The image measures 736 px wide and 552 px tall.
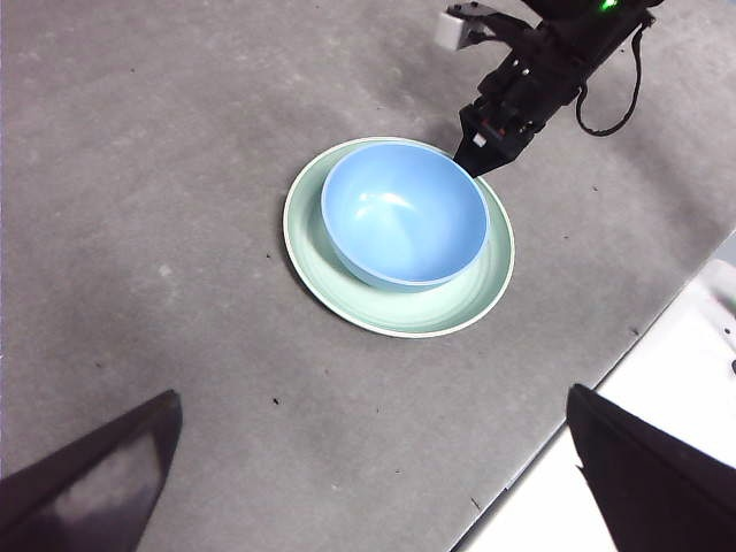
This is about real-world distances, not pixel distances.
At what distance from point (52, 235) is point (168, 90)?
182mm

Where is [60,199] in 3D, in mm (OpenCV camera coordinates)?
(-254, -62, 422)

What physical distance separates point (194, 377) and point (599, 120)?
1.714 feet

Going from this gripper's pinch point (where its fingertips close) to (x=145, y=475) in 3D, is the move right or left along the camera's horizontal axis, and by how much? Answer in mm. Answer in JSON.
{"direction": "left", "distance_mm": 48}

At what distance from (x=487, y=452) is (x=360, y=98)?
370 millimetres

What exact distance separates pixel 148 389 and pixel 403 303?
20.0 centimetres

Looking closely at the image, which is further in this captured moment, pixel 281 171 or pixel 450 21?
pixel 281 171

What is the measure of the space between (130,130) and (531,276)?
386 millimetres

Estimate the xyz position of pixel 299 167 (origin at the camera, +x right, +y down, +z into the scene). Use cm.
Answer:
(-7.2, -10.2, 48.8)

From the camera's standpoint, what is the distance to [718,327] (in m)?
0.494

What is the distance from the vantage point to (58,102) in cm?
46.8

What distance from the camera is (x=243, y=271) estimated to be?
0.422 meters

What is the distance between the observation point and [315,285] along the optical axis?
41.5 cm

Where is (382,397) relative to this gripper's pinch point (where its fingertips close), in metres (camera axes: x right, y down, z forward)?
(0.003, 0.062, 0.272)

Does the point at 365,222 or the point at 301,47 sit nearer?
the point at 365,222

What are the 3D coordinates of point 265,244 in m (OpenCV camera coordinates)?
(-0.094, -0.027, 0.440)

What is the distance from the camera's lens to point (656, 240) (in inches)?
21.01

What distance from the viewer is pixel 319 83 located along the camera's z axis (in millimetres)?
549

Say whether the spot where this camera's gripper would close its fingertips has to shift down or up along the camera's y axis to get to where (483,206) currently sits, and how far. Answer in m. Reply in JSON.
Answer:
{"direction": "up", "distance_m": 0.089}

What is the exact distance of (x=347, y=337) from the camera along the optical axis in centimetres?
41.3

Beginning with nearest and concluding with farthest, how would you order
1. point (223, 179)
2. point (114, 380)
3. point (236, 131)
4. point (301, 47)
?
point (114, 380), point (223, 179), point (236, 131), point (301, 47)

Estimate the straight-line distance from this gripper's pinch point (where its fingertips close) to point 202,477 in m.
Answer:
0.268

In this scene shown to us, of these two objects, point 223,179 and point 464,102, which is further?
point 464,102

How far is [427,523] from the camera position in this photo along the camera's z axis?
35.8cm

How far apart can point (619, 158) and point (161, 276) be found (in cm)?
49.1

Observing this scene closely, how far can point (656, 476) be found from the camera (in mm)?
88

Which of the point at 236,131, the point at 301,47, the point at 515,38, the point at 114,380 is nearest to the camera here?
the point at 114,380
